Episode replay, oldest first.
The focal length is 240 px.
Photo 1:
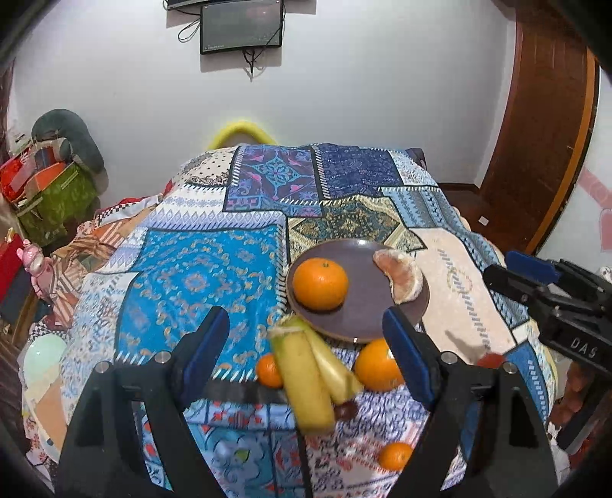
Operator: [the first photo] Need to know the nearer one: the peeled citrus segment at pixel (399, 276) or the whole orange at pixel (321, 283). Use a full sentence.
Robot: The nearer to the camera, of the peeled citrus segment at pixel (399, 276) and the whole orange at pixel (321, 283), is the whole orange.
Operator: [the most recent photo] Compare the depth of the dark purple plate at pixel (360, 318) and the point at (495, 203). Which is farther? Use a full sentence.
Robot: Between the dark purple plate at pixel (360, 318) and the point at (495, 203), the object deeper in the scene is the point at (495, 203).
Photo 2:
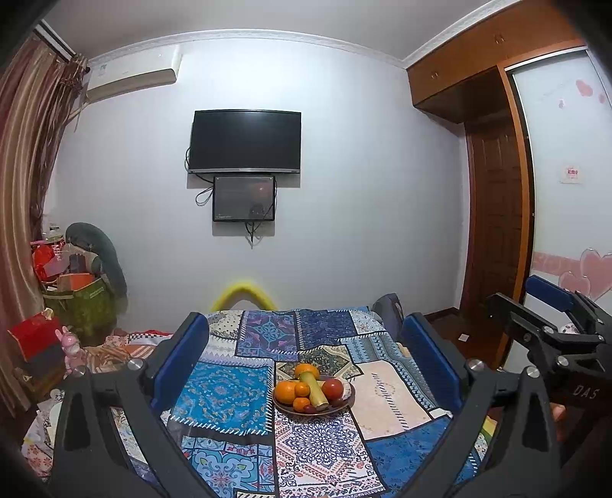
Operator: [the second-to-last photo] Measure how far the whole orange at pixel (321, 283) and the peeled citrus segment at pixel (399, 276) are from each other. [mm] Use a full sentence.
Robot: The vector from the whole orange at pixel (321, 283) to the peeled citrus segment at pixel (399, 276) has a length of 123 millimetres.
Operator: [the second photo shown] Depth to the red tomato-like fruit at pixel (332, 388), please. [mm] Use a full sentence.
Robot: From where the picture was taken, the red tomato-like fruit at pixel (332, 388) is about 442 millimetres away.
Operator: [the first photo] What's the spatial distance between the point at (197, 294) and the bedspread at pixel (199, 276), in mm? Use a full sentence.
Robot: Taking depth into account, the point at (197, 294) and the bedspread at pixel (199, 276) are 33 millimetres apart.
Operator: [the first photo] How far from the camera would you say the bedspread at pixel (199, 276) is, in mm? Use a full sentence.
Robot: The camera sees the bedspread at pixel (199, 276) at a depth of 299 millimetres.
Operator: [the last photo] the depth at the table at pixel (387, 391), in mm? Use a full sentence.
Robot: The range from the camera to the table at pixel (387, 391) is 480 millimetres.
